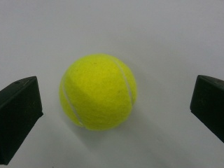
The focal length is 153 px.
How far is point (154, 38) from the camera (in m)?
0.20
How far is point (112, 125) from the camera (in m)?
0.12
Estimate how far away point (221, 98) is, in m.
0.07
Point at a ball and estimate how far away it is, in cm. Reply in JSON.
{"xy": [98, 92], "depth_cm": 10.6}
